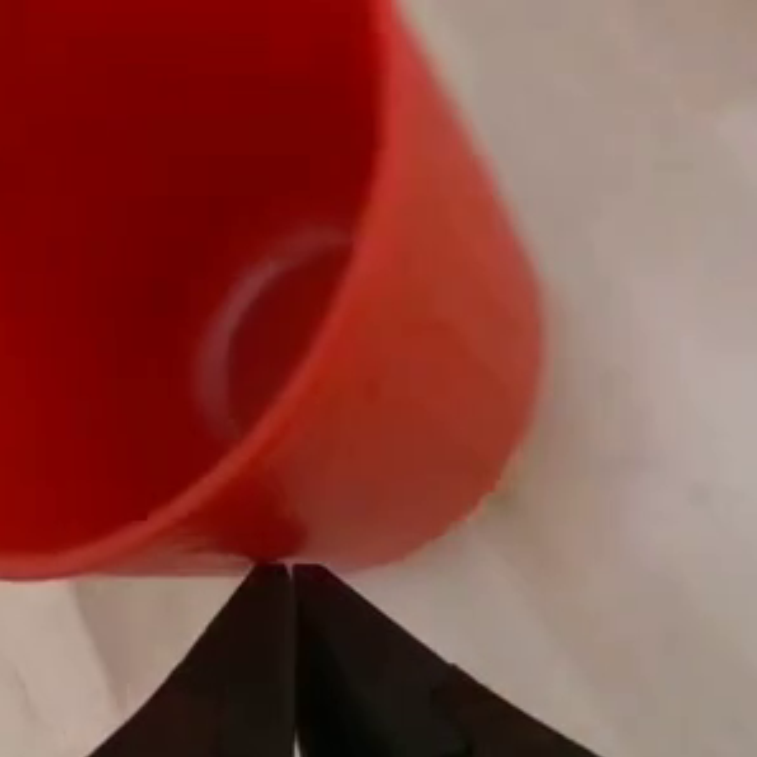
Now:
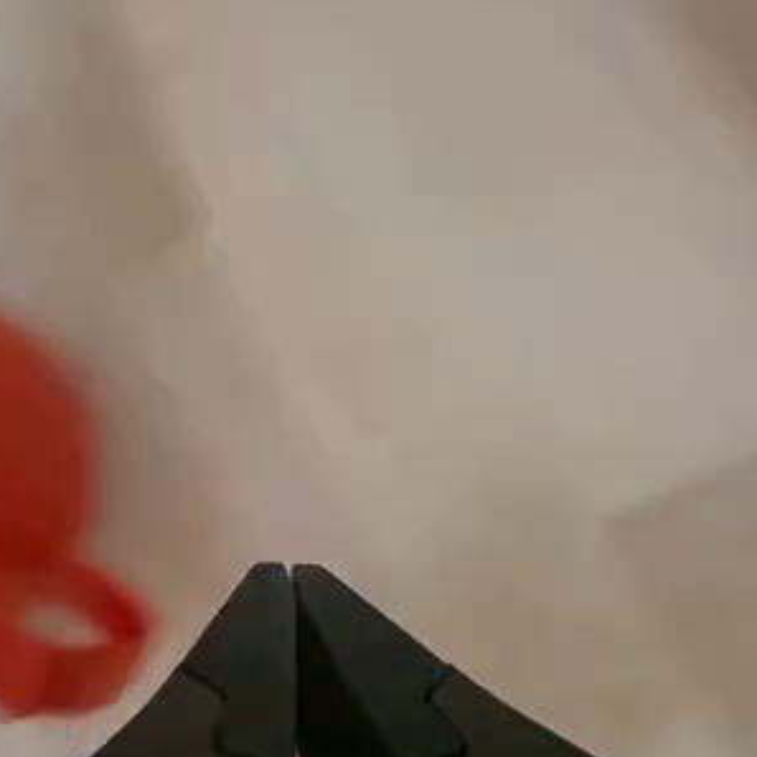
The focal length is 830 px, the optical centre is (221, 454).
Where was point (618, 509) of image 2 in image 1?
out of view
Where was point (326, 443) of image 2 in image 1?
out of view
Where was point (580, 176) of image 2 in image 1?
out of view
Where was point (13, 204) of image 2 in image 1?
[524, 42]
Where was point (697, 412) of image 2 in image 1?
out of view
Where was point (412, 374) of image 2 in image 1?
out of view
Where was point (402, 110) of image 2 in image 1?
out of view
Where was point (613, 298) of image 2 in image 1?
out of view
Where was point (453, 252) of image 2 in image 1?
out of view
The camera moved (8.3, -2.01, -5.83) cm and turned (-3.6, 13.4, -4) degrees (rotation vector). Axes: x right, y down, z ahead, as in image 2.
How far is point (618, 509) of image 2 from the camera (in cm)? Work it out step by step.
Same point in image 1: out of view, so can't triangulate
Depth ~ 17.1 cm
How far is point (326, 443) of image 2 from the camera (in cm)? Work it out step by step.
Same point in image 1: out of view, so can't triangulate
Depth ~ 19.0 cm
